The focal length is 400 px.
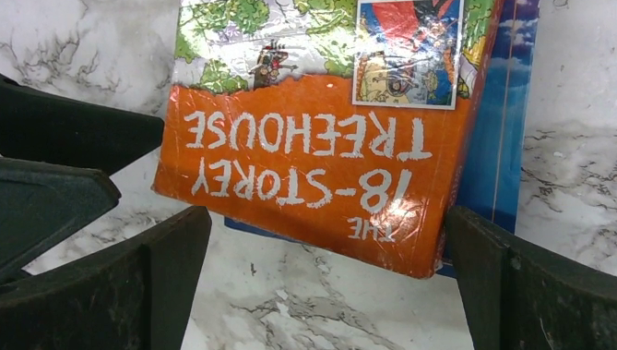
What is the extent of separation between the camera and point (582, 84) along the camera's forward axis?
167 mm

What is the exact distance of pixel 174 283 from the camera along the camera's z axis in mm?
121

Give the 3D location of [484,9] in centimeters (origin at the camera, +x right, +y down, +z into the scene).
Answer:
(5.7, -5.4, 12.4)

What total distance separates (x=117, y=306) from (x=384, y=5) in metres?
0.122

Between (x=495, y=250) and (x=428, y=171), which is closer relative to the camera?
(x=495, y=250)

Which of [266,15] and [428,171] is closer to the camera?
[428,171]

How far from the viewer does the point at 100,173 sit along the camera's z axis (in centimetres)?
13.6

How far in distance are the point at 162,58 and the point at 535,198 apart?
0.255 metres

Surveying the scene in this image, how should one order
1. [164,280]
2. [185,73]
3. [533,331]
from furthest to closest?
1. [185,73]
2. [164,280]
3. [533,331]

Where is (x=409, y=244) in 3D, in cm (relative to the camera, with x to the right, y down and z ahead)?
(3.8, 2.6, 14.7)

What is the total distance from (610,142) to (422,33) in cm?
10.5

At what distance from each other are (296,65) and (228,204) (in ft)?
0.221

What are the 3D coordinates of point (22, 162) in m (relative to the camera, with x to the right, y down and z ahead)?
(-0.089, -0.004, 0.132)

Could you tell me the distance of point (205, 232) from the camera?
0.491 feet

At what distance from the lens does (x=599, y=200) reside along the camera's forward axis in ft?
0.556

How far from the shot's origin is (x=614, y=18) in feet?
0.519

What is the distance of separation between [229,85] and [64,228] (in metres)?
0.081

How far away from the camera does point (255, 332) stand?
0.280 meters

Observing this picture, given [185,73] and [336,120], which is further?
[185,73]

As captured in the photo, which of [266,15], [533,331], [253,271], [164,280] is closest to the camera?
[533,331]

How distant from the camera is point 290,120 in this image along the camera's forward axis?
6.42 inches

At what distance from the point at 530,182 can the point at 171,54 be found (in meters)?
0.243

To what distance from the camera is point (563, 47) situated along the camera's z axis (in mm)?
169
